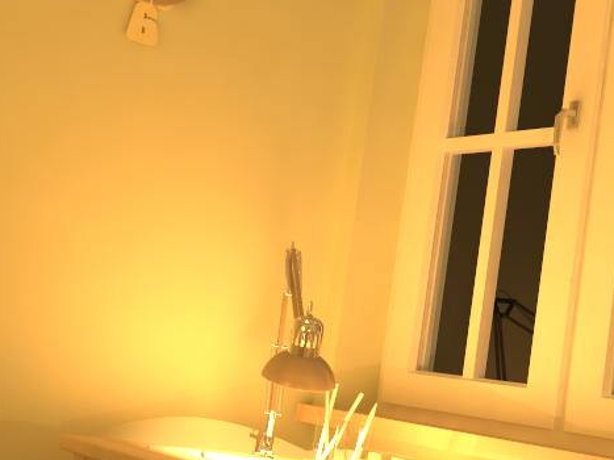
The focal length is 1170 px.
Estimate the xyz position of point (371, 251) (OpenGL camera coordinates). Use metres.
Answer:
(0.15, -0.05, -2.79)

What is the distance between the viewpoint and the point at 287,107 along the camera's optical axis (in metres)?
2.71

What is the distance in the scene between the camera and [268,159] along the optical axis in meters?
2.67

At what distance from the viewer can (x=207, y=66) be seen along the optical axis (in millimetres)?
2568

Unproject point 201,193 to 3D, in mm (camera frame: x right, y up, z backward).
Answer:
(-231, 79, -2554)

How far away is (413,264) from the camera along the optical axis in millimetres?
2763

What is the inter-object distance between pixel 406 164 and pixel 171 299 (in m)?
0.71

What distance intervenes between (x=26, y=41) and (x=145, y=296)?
1.92 ft

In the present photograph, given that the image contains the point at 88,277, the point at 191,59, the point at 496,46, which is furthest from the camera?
the point at 496,46

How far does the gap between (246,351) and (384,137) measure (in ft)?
2.03

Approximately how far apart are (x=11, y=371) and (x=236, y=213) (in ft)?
2.09

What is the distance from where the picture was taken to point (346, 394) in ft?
8.99

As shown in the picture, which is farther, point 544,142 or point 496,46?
point 496,46

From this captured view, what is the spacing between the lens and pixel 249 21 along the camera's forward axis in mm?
2642

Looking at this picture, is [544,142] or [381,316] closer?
[544,142]

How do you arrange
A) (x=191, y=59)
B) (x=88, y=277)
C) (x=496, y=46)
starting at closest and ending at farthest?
1. (x=88, y=277)
2. (x=191, y=59)
3. (x=496, y=46)

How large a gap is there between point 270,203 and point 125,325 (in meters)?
0.47

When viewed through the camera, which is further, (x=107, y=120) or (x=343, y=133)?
(x=343, y=133)

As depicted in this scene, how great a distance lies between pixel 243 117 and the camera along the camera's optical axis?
2.63 metres

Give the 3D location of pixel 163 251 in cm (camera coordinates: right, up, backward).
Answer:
(-31, -5, -249)

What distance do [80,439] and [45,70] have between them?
2.44ft

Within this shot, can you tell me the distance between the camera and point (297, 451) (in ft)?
8.91

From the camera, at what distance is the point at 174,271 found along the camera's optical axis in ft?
8.22
